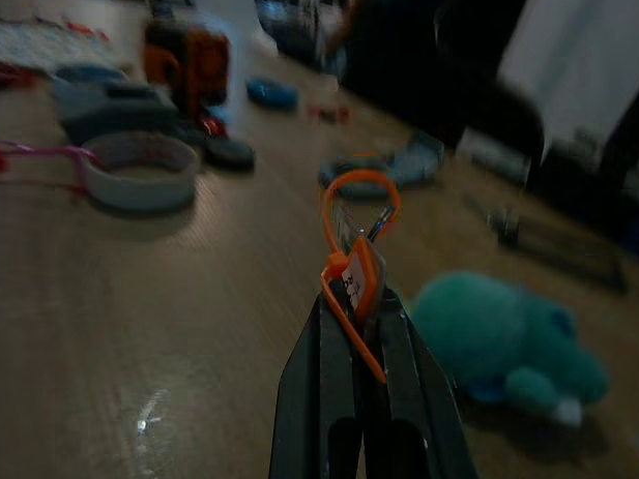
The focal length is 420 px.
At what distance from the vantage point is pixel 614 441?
216 millimetres

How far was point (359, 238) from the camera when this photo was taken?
0.091 m

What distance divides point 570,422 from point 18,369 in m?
0.261

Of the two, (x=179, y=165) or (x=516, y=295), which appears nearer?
(x=516, y=295)

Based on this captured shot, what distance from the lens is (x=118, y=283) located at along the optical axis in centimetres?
24.1

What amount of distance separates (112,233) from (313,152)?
24.1 cm

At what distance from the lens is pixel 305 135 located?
1.621ft

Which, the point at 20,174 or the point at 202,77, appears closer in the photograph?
the point at 20,174

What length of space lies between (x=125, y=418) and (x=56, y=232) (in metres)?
0.146

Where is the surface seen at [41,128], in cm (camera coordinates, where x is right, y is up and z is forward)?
(-24.7, 9.9, 36.5)

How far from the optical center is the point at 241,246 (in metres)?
0.294

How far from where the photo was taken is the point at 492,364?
0.203 metres

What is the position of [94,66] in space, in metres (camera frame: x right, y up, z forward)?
(-0.261, 0.201, 0.477)

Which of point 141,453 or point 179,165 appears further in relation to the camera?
point 179,165

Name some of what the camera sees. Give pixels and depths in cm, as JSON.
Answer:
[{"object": "tag", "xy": [356, 265], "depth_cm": 8.9}]

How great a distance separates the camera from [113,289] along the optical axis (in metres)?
0.236

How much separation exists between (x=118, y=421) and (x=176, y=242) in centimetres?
13.3

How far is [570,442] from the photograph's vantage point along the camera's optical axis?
0.210 m
